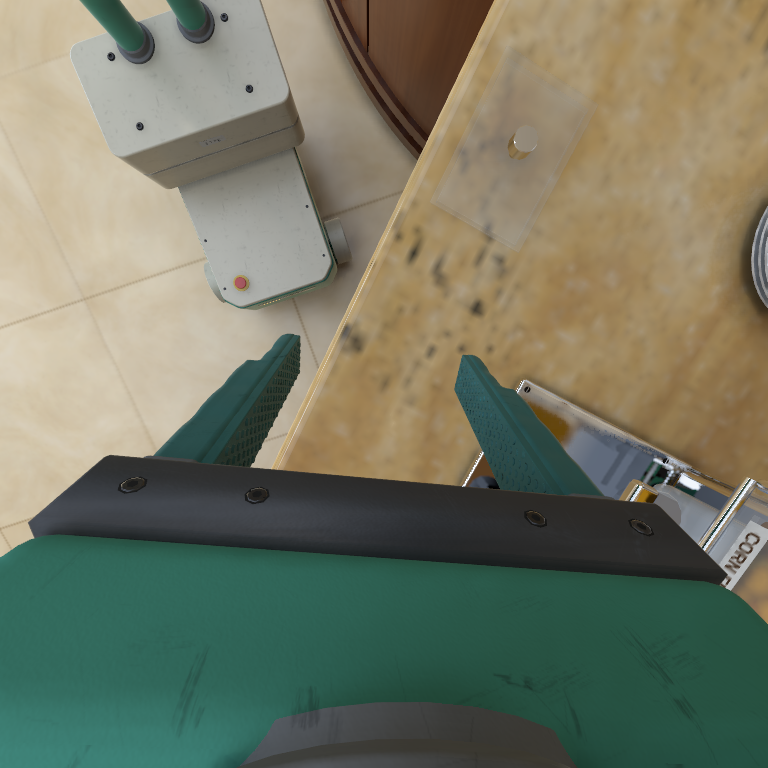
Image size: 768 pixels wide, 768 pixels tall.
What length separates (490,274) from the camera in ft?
1.47

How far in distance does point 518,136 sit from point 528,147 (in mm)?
16

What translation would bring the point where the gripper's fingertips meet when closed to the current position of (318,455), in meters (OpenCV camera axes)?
(-0.089, 0.112, 0.271)

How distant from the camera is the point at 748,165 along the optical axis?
43.9 centimetres

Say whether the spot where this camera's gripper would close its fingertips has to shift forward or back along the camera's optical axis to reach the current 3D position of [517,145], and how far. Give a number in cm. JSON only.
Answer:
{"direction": "forward", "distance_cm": 17.2}

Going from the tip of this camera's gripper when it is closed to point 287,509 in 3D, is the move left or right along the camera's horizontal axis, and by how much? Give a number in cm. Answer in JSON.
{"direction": "left", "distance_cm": 1.7}

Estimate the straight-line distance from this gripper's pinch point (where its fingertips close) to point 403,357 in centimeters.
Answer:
25.6

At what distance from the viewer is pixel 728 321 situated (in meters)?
0.47

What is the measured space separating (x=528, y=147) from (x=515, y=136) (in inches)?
0.73

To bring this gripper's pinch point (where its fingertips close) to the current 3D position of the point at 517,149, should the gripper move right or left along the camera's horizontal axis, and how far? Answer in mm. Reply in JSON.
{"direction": "right", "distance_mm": 150}

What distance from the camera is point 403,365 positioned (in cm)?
46.3

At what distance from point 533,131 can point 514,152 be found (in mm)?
25

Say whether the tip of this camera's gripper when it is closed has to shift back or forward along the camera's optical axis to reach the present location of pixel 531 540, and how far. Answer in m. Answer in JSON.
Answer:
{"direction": "back", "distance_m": 0.140}

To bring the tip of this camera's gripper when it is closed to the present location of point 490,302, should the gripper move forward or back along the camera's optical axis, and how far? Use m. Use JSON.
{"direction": "forward", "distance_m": 0.246}

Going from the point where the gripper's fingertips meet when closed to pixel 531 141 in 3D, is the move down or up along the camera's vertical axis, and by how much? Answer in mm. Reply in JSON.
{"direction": "up", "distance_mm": 254}

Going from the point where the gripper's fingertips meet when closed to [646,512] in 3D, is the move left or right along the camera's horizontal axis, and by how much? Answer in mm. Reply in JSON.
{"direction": "right", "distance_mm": 63}

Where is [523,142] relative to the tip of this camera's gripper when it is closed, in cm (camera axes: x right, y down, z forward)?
(15.6, -25.3, 17.2)

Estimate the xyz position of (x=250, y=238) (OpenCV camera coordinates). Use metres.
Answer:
(-0.395, -0.431, 1.023)

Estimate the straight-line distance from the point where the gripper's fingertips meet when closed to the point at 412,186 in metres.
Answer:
0.32

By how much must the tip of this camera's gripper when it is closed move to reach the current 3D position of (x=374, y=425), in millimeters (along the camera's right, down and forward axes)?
(-11, 70, 268)
